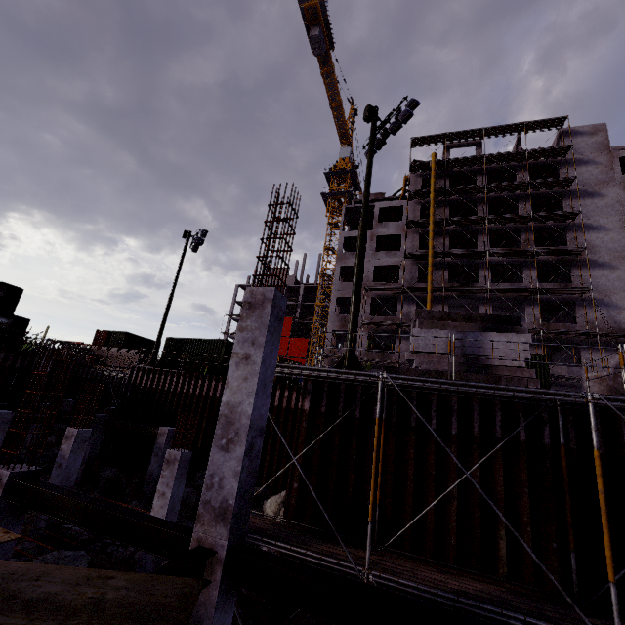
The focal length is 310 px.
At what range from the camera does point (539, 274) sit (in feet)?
112

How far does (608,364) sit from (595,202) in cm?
3277

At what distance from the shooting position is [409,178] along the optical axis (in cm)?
3853

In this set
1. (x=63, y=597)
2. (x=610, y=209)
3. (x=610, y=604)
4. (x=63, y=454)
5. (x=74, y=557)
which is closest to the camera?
(x=63, y=597)

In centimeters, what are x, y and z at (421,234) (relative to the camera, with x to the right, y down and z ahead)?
(1251, -892, 3591)

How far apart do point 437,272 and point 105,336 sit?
4276 centimetres

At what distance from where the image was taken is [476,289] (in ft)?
102

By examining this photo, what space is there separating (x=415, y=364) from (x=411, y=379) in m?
4.56

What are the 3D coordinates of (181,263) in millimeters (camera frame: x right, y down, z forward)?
(-10482, -3935, 24938)

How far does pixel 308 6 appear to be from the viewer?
39.4 meters

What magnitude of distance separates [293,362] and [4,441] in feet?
70.0

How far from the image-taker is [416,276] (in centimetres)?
3444

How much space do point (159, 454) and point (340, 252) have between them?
28.8 meters

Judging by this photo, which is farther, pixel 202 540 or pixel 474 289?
pixel 474 289

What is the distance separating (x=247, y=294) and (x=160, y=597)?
13.9 feet

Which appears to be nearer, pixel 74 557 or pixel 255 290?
pixel 255 290

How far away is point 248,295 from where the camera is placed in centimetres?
583

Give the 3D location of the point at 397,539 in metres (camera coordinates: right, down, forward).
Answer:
(2.11, 5.60, 7.71)

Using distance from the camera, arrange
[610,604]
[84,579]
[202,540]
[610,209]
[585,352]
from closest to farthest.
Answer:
[84,579] < [202,540] < [610,604] < [585,352] < [610,209]

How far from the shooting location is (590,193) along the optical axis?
31.8 m

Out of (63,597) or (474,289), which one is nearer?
(63,597)

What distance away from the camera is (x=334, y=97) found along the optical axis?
50.9m

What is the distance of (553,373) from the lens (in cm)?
2778
